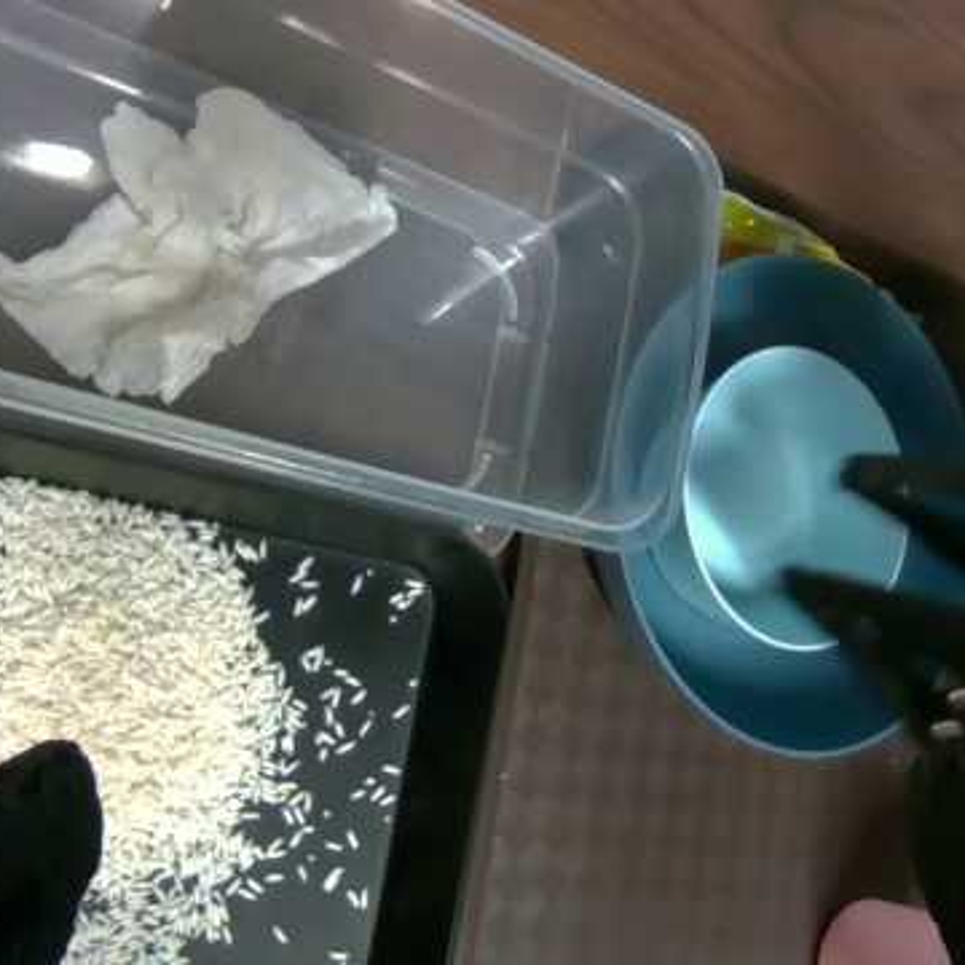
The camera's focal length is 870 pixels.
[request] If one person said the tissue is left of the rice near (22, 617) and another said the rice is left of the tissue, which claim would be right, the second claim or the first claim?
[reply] The second claim
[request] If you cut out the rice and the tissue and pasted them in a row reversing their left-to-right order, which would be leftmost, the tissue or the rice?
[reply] The tissue
